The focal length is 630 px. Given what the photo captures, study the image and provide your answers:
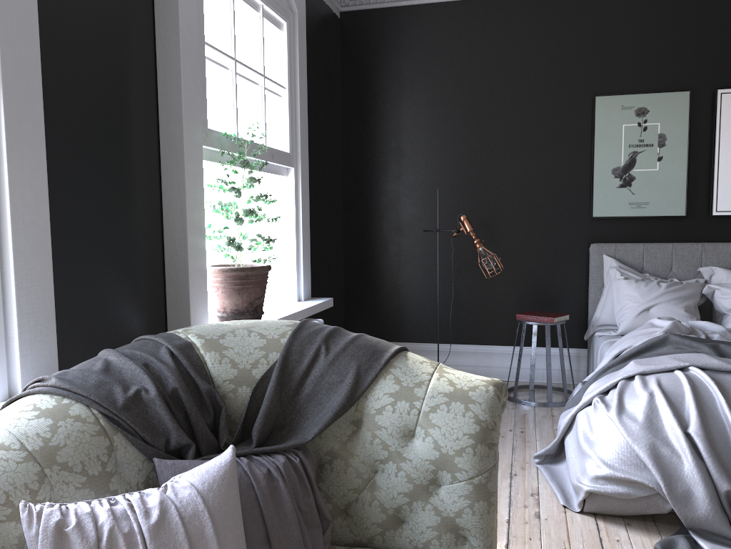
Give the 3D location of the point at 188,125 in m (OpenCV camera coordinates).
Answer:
(-0.87, -0.80, 3.13)

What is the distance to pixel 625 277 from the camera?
5.29 m

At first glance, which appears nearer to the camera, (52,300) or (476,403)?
(476,403)

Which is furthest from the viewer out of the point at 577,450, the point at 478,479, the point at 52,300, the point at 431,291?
the point at 431,291

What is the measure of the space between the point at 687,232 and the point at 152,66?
181 inches

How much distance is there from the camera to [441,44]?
232 inches

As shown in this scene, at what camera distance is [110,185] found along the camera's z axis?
276 cm

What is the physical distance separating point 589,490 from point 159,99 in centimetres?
286

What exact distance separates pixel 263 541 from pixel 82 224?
1.55 m

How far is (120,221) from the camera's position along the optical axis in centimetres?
283

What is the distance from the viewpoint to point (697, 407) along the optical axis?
10.1 feet

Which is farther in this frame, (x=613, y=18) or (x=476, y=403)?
(x=613, y=18)

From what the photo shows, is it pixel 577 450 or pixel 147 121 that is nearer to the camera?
pixel 147 121

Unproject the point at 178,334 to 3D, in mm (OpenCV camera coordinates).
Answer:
(-618, 155, 2096)

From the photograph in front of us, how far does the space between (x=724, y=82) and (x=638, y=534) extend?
13.5 feet

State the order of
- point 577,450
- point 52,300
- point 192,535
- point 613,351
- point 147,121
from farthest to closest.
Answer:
point 613,351 > point 577,450 > point 147,121 > point 52,300 > point 192,535

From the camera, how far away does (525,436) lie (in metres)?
4.42

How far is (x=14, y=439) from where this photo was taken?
153cm

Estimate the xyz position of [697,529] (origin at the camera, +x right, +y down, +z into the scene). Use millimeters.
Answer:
(1534, 1116, 2922)

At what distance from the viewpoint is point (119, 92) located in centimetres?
282

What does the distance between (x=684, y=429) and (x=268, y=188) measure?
3.20m

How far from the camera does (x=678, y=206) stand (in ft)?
18.0

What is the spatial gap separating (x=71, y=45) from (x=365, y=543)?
2.19m
